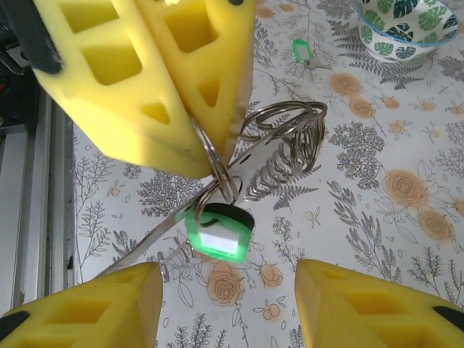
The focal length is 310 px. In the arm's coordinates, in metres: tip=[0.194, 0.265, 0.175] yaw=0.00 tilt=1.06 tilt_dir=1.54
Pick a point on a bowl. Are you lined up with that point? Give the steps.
Bowl: pixel (389, 48)
Spot straight below the gripper: (216, 334)
Gap right in the image ≈ 0.203 m
Gap up in the image ≈ 0.290 m
Image right, in the arm's axes = (cos(yaw), sin(yaw)) = (cos(0.00), sin(0.00)) = (1.000, 0.000)
Image up, in the arm's axes = (-sin(yaw), cos(yaw)) = (0.000, 1.000)
Move = gap right × image right + gap up × image up = 0.203 × (1.000, 0.000) + 0.290 × (0.000, 1.000) = (0.203, 0.290) m
Target = tip + move = (0.194, 0.265) + (0.203, 0.290) = (0.397, 0.555) m
Length of the move = √(0.203² + 0.290²) = 0.354 m
Lined up (within 0.02 m)? 0.354 ≥ 0.02, so no
